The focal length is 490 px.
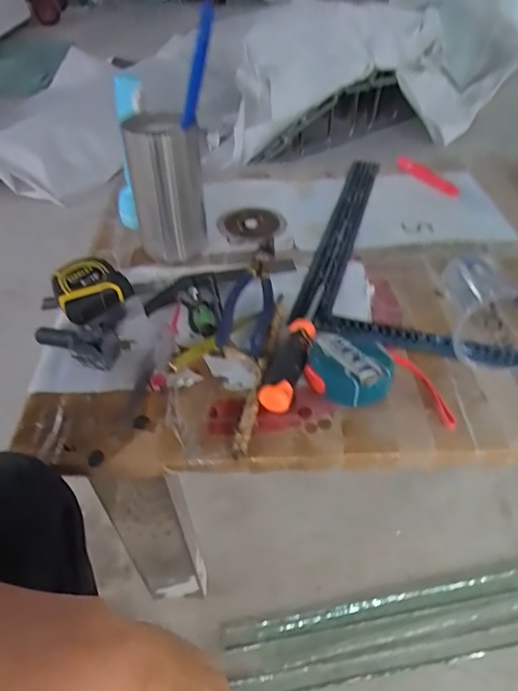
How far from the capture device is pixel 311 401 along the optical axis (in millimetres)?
462

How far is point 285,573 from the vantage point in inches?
31.74

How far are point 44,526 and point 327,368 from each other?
25.7cm

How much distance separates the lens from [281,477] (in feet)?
2.678

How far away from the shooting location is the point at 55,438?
1.425 ft

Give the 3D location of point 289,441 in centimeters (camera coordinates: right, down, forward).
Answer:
(2.7, 8.5, 43.3)

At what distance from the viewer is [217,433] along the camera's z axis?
1.436 ft

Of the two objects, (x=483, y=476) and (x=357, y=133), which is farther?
(x=357, y=133)

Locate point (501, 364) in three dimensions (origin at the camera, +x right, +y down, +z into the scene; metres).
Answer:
(0.246, 0.019, 0.493)

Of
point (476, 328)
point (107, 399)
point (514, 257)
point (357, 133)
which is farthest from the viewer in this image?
point (357, 133)

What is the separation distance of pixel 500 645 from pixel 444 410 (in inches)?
18.24

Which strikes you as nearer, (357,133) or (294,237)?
(294,237)

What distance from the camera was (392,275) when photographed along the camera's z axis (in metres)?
0.592

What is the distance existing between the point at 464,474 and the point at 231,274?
538 millimetres

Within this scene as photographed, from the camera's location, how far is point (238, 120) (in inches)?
69.42

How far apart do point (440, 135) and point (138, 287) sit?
169.0 centimetres

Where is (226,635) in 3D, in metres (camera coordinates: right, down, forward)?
(-0.046, 0.416, 0.701)

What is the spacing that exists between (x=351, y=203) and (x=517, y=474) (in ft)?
1.743

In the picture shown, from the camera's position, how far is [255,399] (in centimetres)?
44.9

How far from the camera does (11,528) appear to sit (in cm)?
34.6

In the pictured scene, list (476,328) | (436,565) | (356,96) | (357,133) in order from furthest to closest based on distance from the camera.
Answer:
(357,133)
(356,96)
(436,565)
(476,328)

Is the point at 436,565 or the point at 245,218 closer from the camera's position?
the point at 245,218

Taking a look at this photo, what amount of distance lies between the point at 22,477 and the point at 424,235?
0.563 meters
